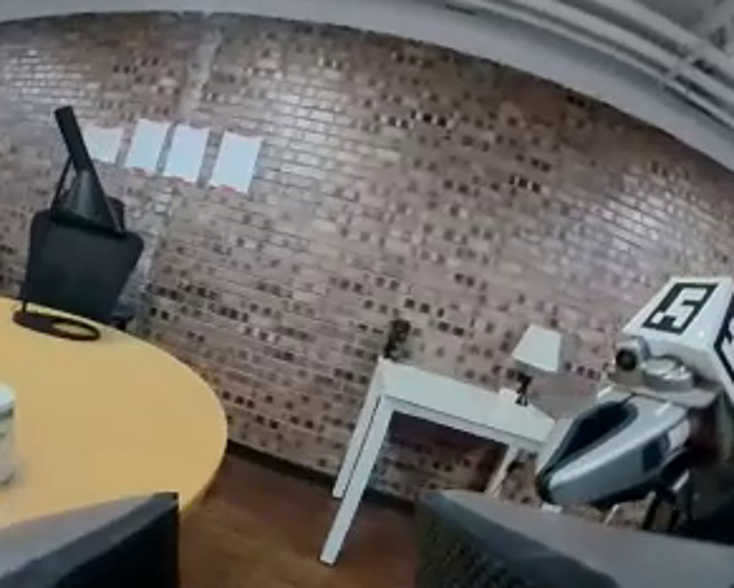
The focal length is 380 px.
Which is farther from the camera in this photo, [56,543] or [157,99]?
[157,99]

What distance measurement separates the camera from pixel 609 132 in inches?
73.68

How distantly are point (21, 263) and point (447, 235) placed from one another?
2.439 metres

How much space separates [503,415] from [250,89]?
1902 millimetres

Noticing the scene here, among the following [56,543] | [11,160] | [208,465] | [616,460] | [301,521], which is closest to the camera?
[56,543]

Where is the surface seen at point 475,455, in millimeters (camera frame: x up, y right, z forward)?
(-813, 574, 1857)

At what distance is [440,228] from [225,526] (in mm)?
1601

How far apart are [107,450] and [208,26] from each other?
7.370ft

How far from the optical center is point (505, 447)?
183.9cm

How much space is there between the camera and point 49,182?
1.719 metres

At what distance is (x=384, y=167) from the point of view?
1811mm

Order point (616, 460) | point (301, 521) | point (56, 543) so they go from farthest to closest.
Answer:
point (301, 521) > point (616, 460) > point (56, 543)

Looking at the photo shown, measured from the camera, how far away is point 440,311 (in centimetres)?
183.5

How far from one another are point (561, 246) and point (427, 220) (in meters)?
0.690

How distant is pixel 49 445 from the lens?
1.088 feet

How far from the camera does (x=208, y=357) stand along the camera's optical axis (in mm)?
1785

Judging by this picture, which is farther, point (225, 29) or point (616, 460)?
point (225, 29)

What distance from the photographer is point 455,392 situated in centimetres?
155.0

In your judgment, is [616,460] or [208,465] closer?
[616,460]

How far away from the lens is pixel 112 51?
1725 mm

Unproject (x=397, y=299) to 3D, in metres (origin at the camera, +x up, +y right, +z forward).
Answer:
(-0.023, 0.145, 1.824)

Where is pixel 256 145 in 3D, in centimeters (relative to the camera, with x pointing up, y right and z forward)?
(75.3, -53.2, 178.2)

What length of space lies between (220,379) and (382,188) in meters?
1.243
